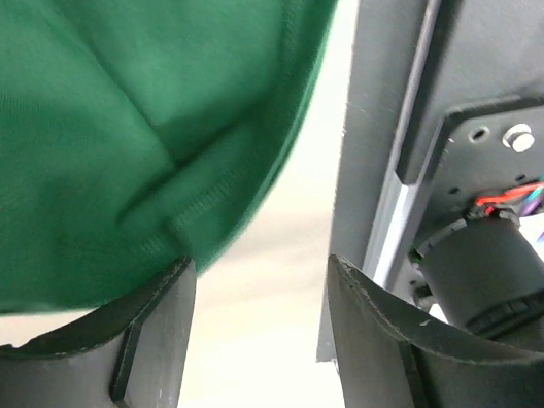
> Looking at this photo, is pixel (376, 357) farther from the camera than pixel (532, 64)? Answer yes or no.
no
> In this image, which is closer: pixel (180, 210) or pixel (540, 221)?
pixel (180, 210)
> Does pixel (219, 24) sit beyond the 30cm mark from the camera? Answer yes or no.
no
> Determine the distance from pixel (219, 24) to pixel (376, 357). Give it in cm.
11.5
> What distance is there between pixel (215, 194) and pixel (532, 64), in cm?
15.3
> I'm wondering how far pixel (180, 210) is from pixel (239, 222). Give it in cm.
2.5
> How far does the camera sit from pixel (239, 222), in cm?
17.0
